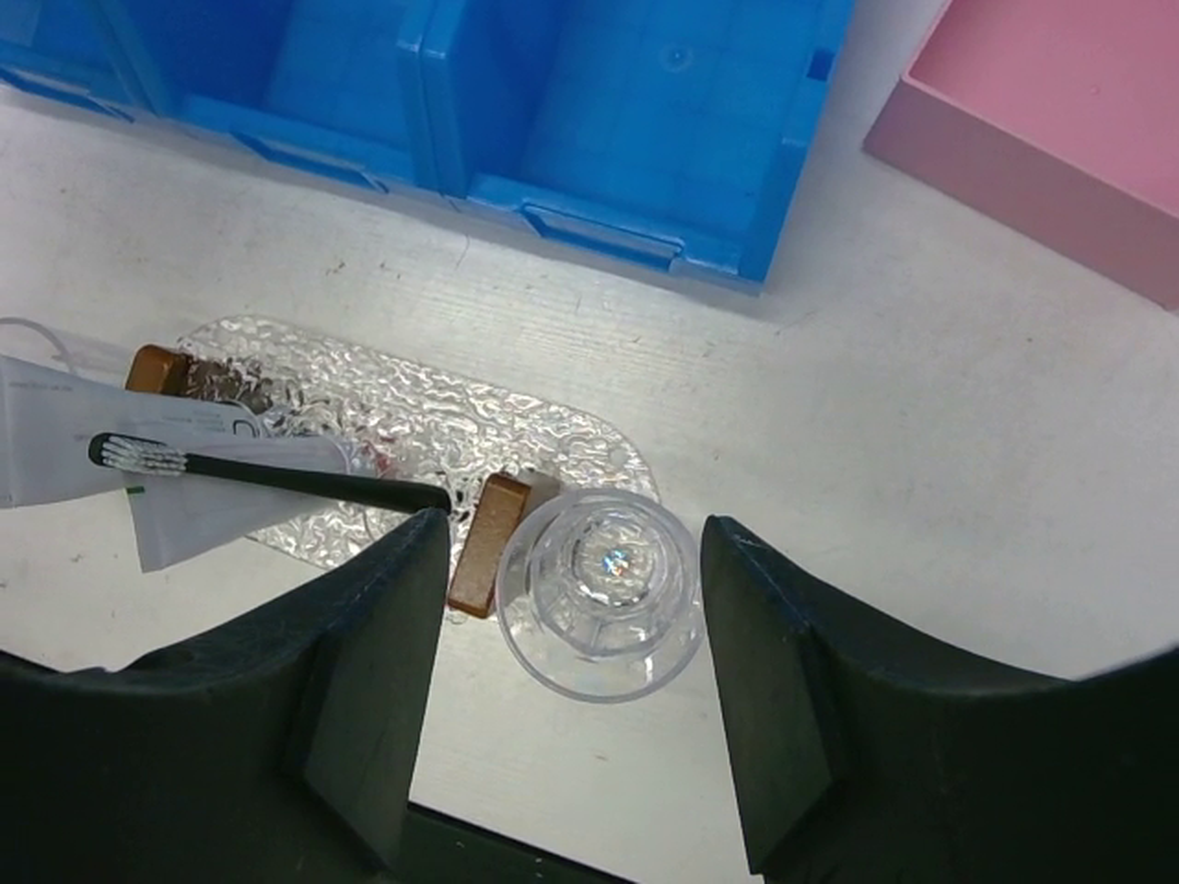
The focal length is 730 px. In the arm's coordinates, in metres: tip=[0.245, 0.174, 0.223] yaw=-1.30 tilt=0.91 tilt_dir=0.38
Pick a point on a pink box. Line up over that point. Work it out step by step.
Pink box: pixel (1034, 109)
Where the gripper would land: (627, 500)
Offset right in the picture ≈ 0.191 m
Offset up in the picture ≈ 0.186 m
Picture right, in the arm's axes = (cos(yaw), sin(yaw)) = (cos(-1.30), sin(-1.30)) = (0.267, -0.964)
Picture up, in the arm's axes = (-sin(yaw), cos(yaw)) = (0.964, 0.267)
Move = offset right × picture right + offset up × picture up = 0.191 × (0.267, -0.964) + 0.186 × (0.964, 0.267) = (0.230, -0.134) m
Goal = tip + move = (0.245, 0.174) + (0.230, -0.134) = (0.475, 0.040) m
Length of the move = √(0.230² + (-0.134)²) = 0.266 m
Lined up before moving (within 0.02 m)? 0.266 ≥ 0.02, so no
